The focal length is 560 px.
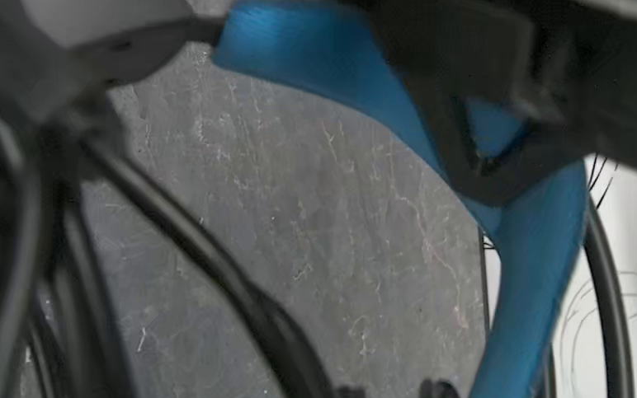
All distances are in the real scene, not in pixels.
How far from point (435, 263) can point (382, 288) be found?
9.6cm

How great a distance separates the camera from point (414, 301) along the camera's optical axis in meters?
0.653

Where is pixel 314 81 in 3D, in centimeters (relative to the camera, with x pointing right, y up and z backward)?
(0.0, 2.8, -13.7)

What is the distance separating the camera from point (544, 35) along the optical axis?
61 millimetres

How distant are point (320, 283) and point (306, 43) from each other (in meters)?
0.451

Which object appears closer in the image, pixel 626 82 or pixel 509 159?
pixel 626 82

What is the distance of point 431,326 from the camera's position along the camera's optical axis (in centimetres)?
66.9

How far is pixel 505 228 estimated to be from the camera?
0.151m

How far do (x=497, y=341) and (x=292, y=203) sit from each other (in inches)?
16.72

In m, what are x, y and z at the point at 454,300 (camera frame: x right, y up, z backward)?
(0.173, -0.114, -0.701)

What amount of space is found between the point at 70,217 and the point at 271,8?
0.193 feet

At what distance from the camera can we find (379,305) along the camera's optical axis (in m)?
0.615

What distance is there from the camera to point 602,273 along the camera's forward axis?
14.0 cm

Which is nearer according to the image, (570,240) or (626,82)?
(626,82)

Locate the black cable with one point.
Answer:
[111,354]

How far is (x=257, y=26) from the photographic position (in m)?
0.122

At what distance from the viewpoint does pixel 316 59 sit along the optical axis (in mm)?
131
